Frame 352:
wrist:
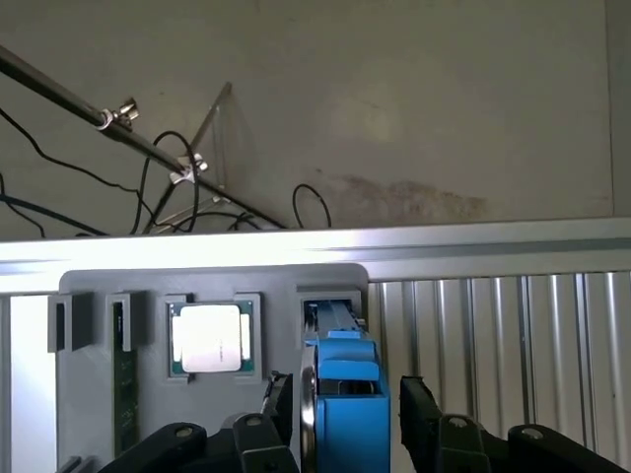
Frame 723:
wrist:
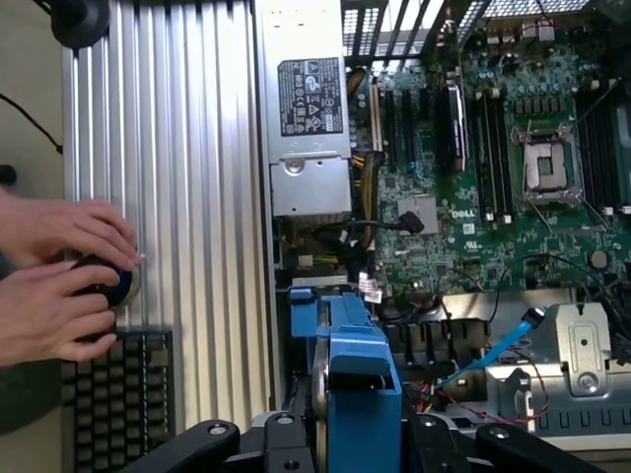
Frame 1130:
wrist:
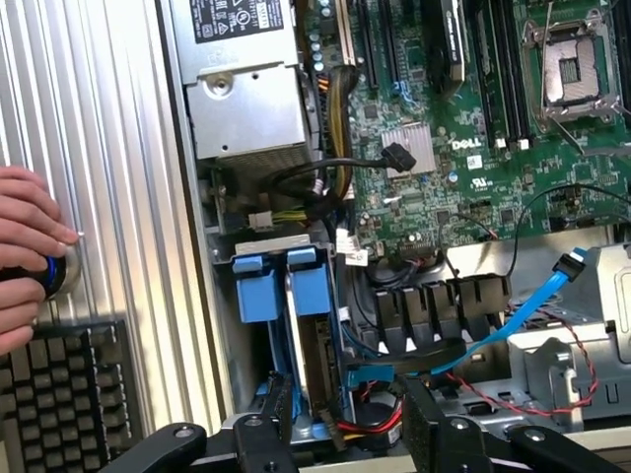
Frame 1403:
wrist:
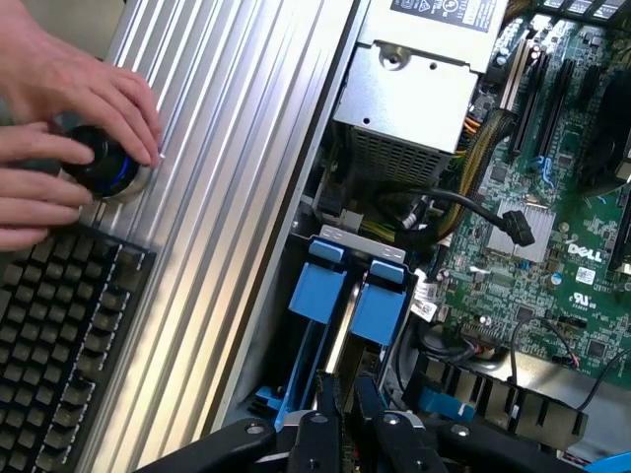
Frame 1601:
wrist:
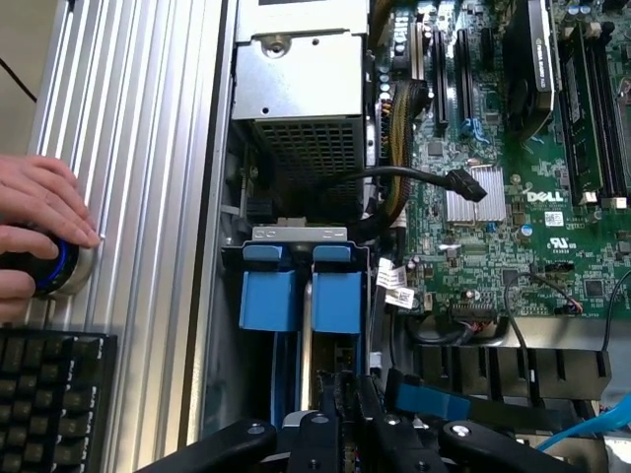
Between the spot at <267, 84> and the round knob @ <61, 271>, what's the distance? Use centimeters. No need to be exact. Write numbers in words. Twenty-seven centimetres
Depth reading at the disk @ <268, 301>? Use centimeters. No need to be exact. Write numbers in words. Eighteen centimetres
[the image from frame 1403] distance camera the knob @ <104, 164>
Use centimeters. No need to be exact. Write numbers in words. Thirty-four centimetres
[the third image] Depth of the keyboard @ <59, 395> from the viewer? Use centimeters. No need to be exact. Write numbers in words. Thirty-seven centimetres
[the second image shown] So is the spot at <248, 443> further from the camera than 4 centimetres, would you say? Yep
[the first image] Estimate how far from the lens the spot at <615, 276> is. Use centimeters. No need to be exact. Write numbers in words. Twenty-seven centimetres
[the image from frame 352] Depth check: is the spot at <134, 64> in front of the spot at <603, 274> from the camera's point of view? Nope
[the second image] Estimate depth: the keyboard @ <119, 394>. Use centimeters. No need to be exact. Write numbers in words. Forty-four centimetres
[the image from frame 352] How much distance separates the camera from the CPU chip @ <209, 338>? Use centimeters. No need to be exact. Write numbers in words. Twenty-four centimetres
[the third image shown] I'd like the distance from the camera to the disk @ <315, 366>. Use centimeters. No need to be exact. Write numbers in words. Twenty-four centimetres
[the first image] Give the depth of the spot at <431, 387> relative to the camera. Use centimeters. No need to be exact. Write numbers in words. Twenty-seven centimetres
